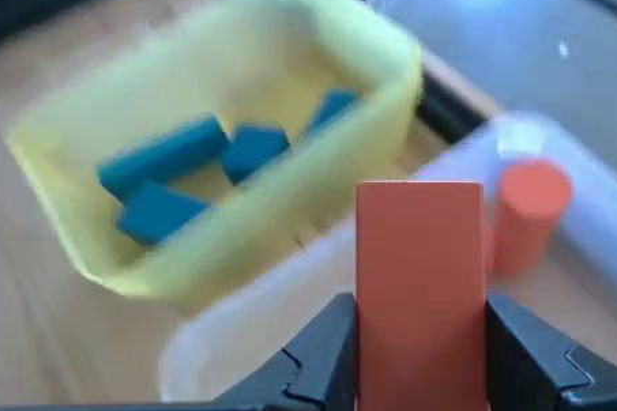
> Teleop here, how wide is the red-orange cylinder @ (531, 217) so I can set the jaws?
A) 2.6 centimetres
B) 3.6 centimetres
A)
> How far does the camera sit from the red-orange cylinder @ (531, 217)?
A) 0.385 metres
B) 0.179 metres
B)
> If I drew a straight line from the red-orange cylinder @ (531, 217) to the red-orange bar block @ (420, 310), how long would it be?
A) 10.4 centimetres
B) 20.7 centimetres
A)
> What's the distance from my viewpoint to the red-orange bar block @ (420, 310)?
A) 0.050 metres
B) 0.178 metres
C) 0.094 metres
C)
